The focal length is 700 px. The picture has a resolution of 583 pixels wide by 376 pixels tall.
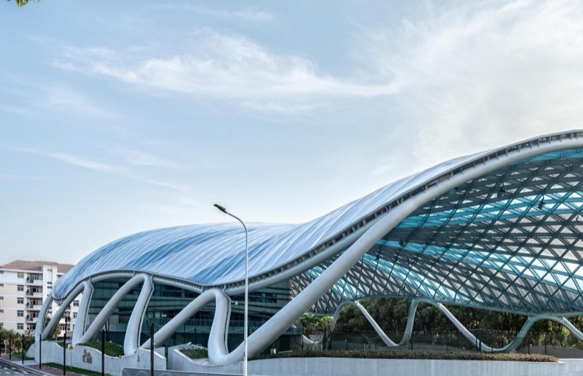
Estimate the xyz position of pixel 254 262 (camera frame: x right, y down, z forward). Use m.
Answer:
(-2.41, 5.11, 49.27)

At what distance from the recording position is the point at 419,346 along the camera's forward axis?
72534 mm

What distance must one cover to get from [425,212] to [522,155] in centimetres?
1443

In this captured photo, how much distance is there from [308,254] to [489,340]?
38622 millimetres

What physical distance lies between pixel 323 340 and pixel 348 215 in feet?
104

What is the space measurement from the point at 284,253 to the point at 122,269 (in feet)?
102

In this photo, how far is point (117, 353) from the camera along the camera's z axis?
6556 cm

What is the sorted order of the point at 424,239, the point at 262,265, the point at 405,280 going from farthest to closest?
1. the point at 405,280
2. the point at 424,239
3. the point at 262,265

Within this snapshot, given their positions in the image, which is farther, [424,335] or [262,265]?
[424,335]

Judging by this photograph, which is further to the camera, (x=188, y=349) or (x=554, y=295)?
(x=554, y=295)

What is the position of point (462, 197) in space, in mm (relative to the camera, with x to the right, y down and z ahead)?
(11723, 677, 46726)

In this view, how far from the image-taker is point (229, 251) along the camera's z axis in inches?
2375

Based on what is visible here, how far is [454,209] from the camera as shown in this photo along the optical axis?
162ft

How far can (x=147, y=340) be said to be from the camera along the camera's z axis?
2735 inches

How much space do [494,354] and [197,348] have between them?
895 inches

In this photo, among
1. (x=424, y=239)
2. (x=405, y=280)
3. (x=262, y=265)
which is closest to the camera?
(x=262, y=265)

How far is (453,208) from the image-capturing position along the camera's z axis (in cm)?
4918

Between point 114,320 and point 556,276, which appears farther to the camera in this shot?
point 114,320

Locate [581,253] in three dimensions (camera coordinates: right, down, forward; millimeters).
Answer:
(24532, 5514, 57044)

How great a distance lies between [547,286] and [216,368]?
111ft

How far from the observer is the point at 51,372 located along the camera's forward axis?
2441 inches

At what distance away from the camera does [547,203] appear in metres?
49.0

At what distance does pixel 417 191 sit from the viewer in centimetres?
3718
